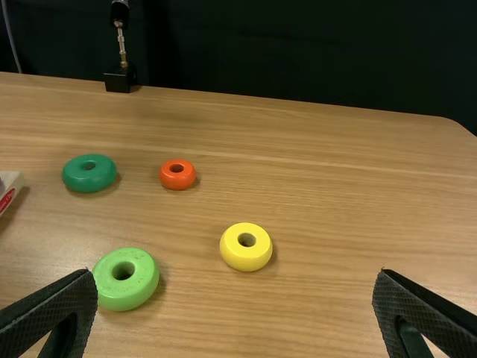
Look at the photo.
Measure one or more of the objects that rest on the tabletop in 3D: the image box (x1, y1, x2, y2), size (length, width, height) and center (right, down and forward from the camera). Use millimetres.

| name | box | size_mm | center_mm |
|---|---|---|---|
| yellow ring | [220, 222, 273, 271] | [46, 43, 21] | [6, 66, 271] |

